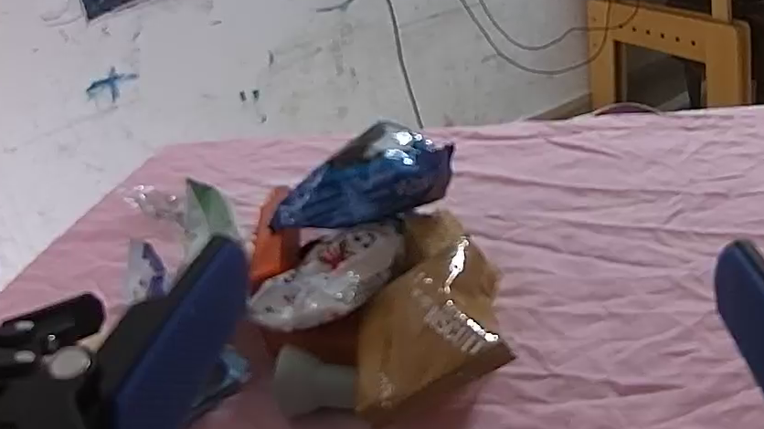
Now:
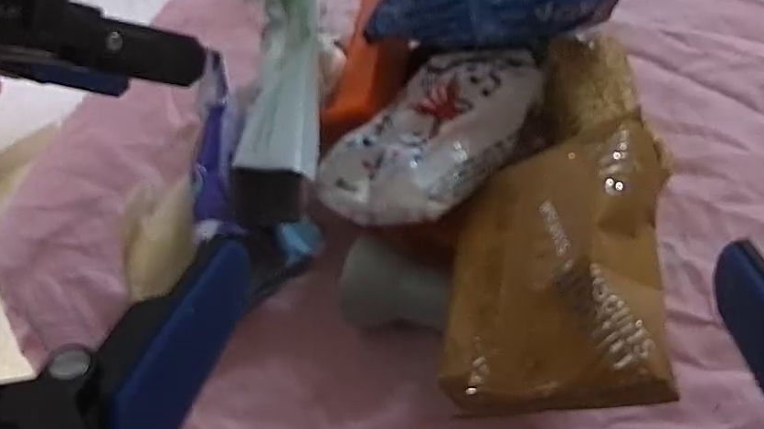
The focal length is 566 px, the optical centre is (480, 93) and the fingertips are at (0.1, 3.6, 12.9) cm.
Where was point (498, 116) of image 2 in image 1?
[376, 257]
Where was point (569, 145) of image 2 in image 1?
[425, 262]
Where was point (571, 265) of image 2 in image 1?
[435, 309]
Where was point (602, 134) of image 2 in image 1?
[445, 251]
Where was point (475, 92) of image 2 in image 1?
[358, 246]
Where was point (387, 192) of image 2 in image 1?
[306, 304]
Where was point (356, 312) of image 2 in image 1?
[287, 398]
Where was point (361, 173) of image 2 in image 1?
[283, 303]
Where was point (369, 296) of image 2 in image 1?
[297, 381]
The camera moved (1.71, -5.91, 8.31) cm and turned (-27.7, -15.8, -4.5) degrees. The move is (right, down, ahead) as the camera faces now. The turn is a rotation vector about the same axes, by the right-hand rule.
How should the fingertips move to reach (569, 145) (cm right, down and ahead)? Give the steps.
Match in image 1: (425, 262)
Lens distortion: small
Corrected for the turn = (425, 262) rotated by (27.7, 15.8, 4.5) degrees = (583, -17)
Disparity in y = -17 - 145 = -162 px
Pixels from centre = -17 - 93 = -110 px
Depth = (focal length · move down - pixels from centre · move ahead) / disparity = (566 · (-5.91) - (-110) · 8.31) / (-162) = (-3345.06 - (-914.1)) / (-162) = -2430.96 / (-162) = 15.0 cm
Right of the camera = (x - centre x) · depth / focal length = (569 - 480) · 15.0 / 566 = 2.4 cm
Down from the camera = (y - centre y) · depth / focal length = (145 - 93) · 15.0 / 566 = 1.4 cm
From the fingertips = (right, down, depth) - fingertips = (2.4, 1.4, 15.0) - (0.1, 3.6, 12.9) = (2.3, -2.2, 2.1) cm
Between the fingers? no
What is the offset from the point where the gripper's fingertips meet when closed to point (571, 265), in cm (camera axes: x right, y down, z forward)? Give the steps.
Match in image 1: (435, 309)
Lens distortion: small
Corrected for the turn = (435, 309) rotated by (27.7, 15.8, 4.5) degrees = (588, 27)
Disparity in y = 27 - 265 = -238 px
Pixels from centre = 27 - 93 = -66 px
Depth = (focal length · move down - pixels from centre · move ahead) / disparity = (566 · (-5.91) - (-66) · 8.31) / (-238) = (-3345.06 - (-548.46)) / (-238) = -2796.6 / (-238) = 11.8 cm
Right of the camera ≈ 2.0 cm
Down from the camera ≈ 3.8 cm
From the fingertips = (right, down, depth) - fingertips = (2.0, 3.8, 11.8) - (0.1, 3.6, 12.9) = (1.9, 0.2, -1.1) cm
Between the fingers? yes
